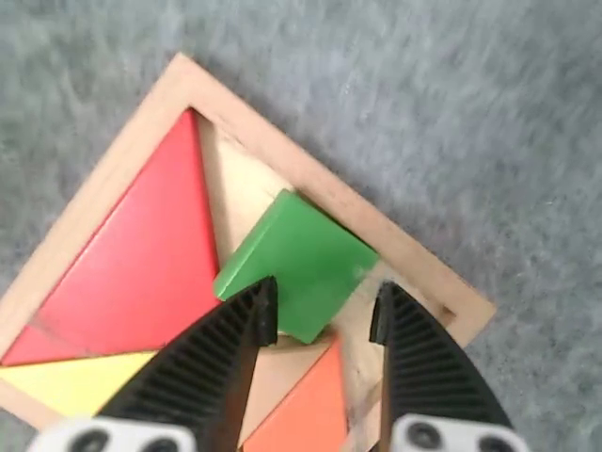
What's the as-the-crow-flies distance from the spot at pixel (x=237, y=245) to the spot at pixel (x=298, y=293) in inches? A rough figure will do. 1 inch
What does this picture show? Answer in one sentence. A gripper with two dark fingers is positioned over a wooden tray holding colourful geometric puzzle pieces.
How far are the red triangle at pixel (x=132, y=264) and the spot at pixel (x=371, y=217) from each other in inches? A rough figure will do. 3 inches
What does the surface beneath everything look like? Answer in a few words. A mottled grey surface
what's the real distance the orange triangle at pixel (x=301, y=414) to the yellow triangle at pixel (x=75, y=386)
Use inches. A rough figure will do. 3 inches
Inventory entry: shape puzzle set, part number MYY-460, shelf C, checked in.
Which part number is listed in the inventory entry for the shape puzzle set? MYY-460
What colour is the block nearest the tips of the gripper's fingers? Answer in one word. Green
